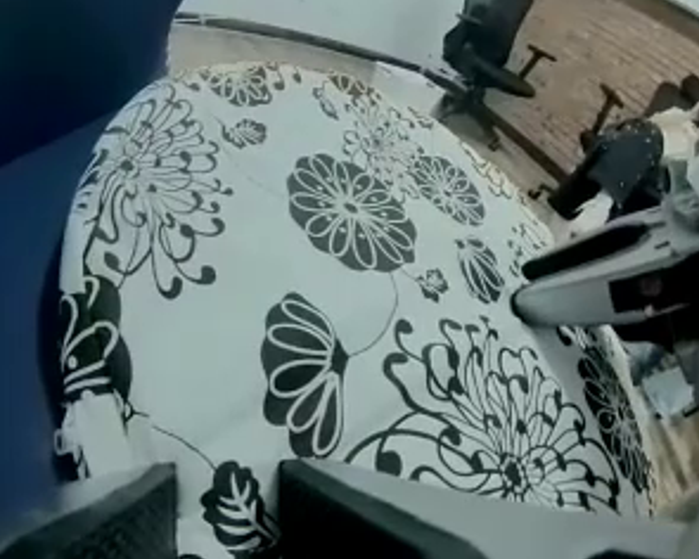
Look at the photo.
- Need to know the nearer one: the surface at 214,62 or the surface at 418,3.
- The surface at 214,62.
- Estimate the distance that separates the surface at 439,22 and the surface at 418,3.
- 0.31 metres.
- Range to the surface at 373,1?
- 2.66 metres.
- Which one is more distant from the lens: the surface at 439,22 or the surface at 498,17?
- The surface at 439,22.
